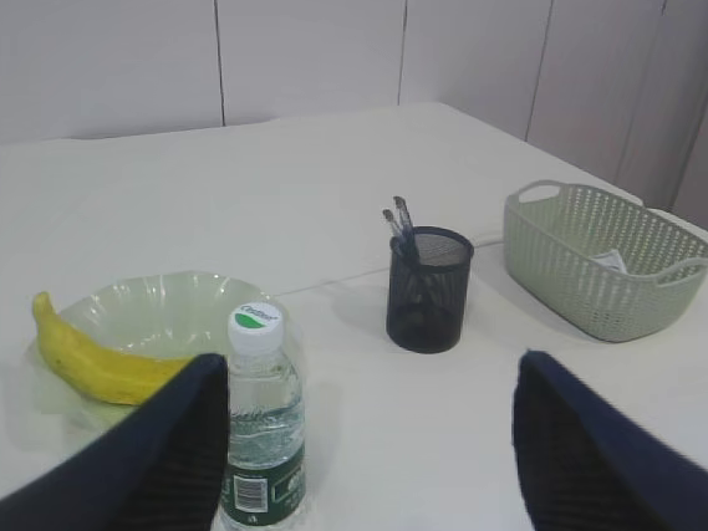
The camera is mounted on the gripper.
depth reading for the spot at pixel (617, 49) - 1611 mm
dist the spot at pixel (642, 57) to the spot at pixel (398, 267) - 1437 mm
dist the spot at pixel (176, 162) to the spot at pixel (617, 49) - 1226 mm
